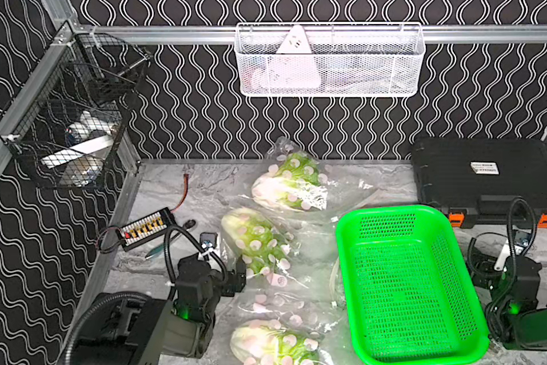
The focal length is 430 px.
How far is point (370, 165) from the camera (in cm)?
124.7
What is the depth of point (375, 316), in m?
0.932
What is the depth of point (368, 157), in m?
1.267
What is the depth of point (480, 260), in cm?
88.4
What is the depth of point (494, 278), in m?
0.856
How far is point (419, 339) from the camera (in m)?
0.899
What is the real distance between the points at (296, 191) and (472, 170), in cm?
46.5
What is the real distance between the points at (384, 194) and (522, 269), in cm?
46.6
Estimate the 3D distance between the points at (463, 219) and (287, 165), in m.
0.459
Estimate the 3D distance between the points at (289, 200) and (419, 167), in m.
0.360
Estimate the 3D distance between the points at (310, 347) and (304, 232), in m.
0.348
